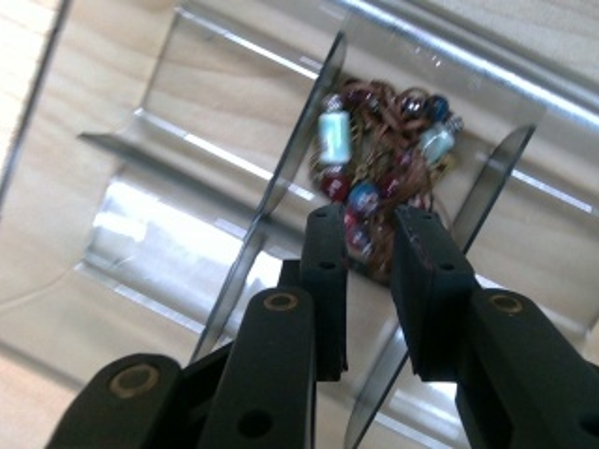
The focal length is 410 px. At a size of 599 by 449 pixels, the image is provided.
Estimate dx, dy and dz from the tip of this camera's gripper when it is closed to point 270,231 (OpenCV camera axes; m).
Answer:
(-0.029, -0.004, 0.036)

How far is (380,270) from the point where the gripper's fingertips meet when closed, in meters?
0.027

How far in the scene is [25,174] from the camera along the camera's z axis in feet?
0.535

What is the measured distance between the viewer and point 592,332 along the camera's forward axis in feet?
0.434

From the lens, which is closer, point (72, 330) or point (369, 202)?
point (369, 202)

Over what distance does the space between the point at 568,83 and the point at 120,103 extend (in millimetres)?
152

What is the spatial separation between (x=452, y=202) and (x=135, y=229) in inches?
4.53

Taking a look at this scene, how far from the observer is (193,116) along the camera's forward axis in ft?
0.479

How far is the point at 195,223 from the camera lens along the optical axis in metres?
0.152

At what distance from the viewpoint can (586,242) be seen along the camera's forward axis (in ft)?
0.421

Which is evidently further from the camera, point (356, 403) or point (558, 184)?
point (356, 403)

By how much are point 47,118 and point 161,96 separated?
0.046 m

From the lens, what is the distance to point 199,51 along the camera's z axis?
0.466 feet

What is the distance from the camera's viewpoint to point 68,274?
0.166 metres

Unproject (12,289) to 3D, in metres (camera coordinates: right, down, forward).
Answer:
(-0.113, 0.026, 0.172)

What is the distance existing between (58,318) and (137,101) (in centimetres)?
9.2

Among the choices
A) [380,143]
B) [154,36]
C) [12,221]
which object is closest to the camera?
[380,143]

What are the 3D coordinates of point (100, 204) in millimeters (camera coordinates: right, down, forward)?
(-74, -7, 158)

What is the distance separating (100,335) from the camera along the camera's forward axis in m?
0.168

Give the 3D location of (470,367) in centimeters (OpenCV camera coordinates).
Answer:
(3.1, 2.6, 7.1)

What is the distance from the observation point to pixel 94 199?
159mm

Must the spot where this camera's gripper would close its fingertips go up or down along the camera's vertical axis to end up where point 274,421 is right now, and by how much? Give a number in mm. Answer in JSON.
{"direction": "down", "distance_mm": 17}

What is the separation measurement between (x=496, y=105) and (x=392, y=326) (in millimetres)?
84

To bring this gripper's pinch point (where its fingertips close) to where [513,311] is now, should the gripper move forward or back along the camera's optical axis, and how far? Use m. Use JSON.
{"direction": "back", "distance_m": 0.045}

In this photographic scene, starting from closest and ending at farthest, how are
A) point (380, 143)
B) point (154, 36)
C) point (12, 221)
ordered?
point (380, 143)
point (154, 36)
point (12, 221)
